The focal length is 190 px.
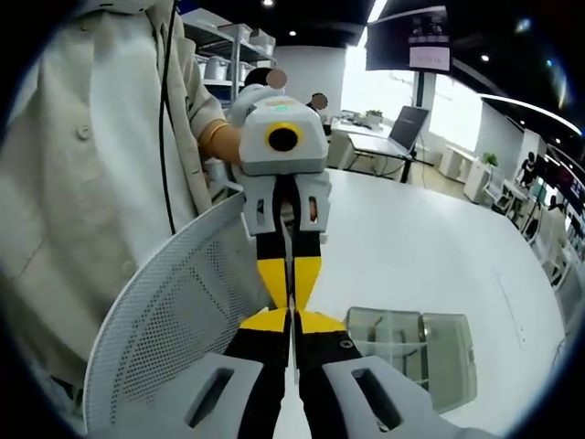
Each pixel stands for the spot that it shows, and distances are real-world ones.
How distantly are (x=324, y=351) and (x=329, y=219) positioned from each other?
41.4cm

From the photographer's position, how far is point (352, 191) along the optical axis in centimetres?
60.2

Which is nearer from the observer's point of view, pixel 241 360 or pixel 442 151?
pixel 241 360

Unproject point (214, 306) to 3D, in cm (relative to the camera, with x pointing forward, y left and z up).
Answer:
(21.3, 9.9, -10.4)

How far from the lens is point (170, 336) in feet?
0.462

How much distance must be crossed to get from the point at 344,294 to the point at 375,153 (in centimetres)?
64.2

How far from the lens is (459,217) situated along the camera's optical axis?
0.528 m

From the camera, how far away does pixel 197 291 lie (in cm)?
19.2

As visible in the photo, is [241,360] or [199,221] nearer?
[241,360]

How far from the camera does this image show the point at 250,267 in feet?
0.859

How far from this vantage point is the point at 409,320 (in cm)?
21.8

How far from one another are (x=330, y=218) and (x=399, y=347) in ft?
1.130

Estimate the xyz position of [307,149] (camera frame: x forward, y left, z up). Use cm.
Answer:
(14.9, -1.2, 6.0)

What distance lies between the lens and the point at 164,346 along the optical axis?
5.09 inches

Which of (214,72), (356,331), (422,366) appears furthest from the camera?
(214,72)

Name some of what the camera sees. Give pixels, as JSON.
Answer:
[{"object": "beige shirt", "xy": [83, 137]}]

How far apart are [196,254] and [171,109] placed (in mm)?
188

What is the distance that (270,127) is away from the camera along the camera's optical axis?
13.0 centimetres
